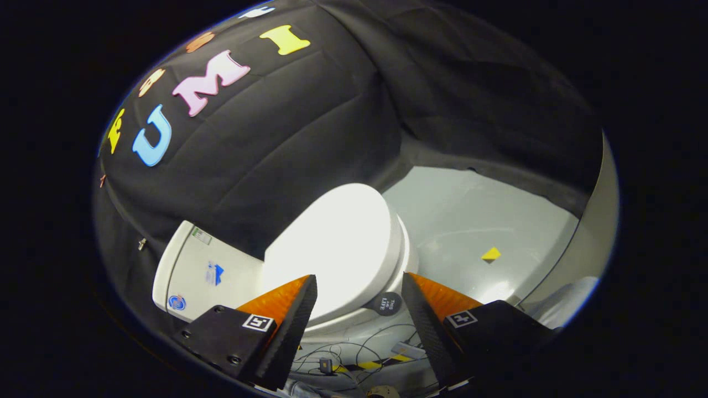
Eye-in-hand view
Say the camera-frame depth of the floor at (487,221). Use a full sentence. The estimated depth of the floor at (487,221) from the camera is 44.3 cm.
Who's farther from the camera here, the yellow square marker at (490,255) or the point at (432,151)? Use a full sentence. Checking the yellow square marker at (490,255) against the point at (432,151), the farther from the camera turns out to be the point at (432,151).
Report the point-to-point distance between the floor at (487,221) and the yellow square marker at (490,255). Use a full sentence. The direct distance between the floor at (487,221) and the yellow square marker at (490,255) works out to 12.3 cm.
